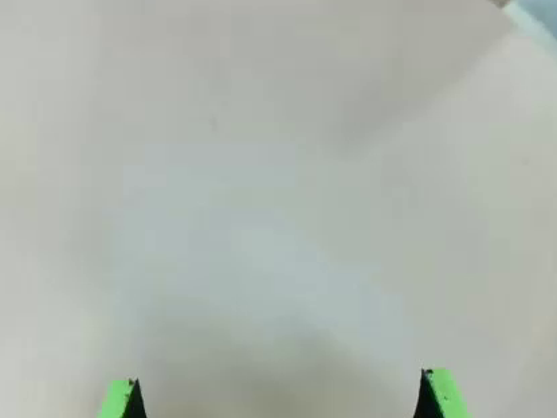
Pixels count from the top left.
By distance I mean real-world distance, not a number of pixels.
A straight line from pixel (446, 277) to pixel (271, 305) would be 101 mm long.
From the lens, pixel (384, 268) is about 260 mm away.
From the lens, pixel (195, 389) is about 231 mm away.
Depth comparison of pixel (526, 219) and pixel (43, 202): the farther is pixel (526, 219).
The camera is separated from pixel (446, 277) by 265 mm.
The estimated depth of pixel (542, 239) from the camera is 282 mm.
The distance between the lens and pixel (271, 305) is 246 mm.
